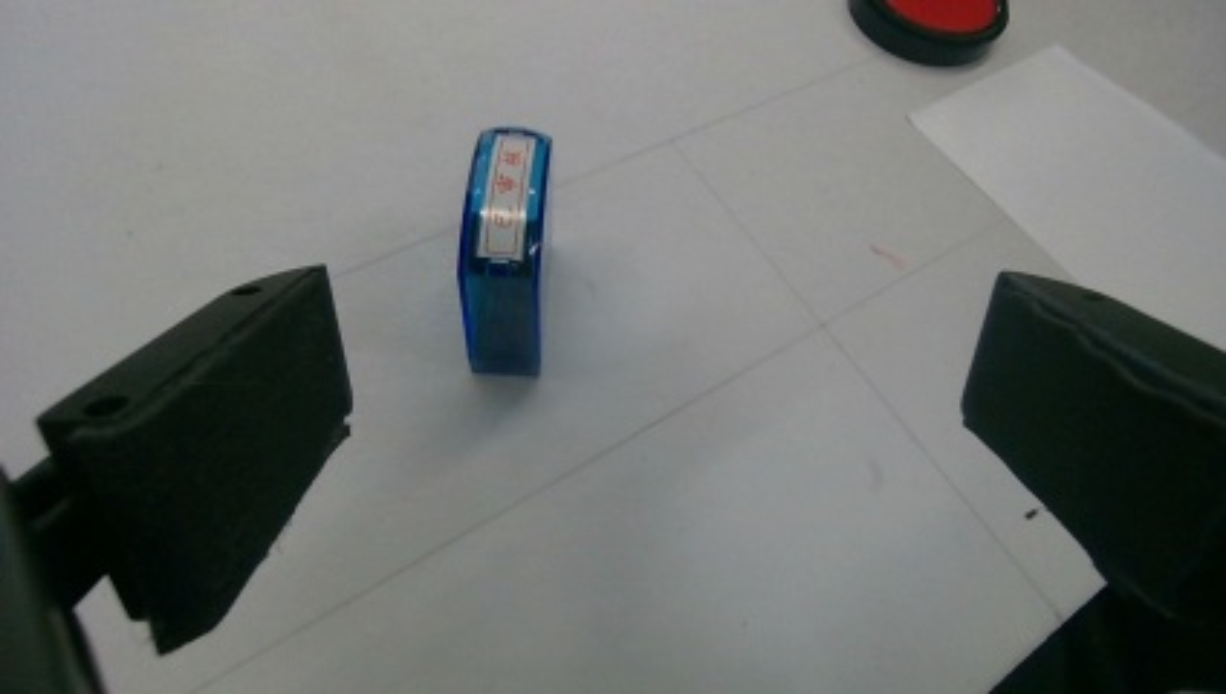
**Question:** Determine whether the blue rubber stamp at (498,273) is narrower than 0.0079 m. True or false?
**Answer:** false

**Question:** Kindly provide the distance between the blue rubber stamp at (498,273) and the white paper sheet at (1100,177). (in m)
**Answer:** around 0.255 m

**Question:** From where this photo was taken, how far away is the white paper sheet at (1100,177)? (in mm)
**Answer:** around 253 mm

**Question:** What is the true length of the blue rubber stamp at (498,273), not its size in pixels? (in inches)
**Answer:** around 2.6 in

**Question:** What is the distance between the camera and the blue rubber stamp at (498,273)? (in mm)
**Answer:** around 144 mm

